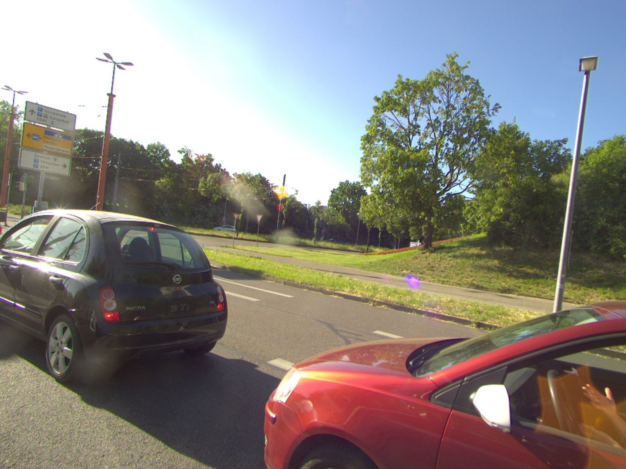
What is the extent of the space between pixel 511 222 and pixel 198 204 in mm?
65386

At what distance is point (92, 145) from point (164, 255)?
70130 mm

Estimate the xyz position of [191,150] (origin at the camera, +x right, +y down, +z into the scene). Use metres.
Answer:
(-23.71, -15.77, 77.24)

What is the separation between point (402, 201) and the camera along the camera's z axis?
1999cm

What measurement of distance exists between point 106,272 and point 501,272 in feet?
58.2

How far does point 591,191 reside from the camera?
1824 centimetres

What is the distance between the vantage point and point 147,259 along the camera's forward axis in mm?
4338

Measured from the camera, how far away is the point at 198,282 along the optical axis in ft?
13.7

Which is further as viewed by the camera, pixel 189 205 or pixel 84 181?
pixel 189 205

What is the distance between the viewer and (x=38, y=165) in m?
20.7

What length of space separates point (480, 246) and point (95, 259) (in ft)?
72.4

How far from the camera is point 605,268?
1624 cm

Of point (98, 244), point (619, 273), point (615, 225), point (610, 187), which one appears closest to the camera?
point (98, 244)

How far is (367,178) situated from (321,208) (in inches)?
1099

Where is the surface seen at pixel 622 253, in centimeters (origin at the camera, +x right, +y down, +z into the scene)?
(1366, 81, 1640)

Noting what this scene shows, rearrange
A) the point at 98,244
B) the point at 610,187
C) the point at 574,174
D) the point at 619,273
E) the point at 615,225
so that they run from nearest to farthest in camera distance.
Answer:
1. the point at 98,244
2. the point at 574,174
3. the point at 619,273
4. the point at 615,225
5. the point at 610,187

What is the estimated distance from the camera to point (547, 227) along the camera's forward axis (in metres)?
18.7

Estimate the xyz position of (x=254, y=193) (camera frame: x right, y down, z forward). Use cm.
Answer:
(-717, -492, 4864)

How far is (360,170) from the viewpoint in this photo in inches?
881

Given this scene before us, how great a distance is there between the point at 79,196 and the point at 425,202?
66.1 m

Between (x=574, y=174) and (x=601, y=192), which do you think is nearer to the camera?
(x=574, y=174)

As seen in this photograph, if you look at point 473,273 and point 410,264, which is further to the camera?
point 410,264

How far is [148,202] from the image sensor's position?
71.6 metres
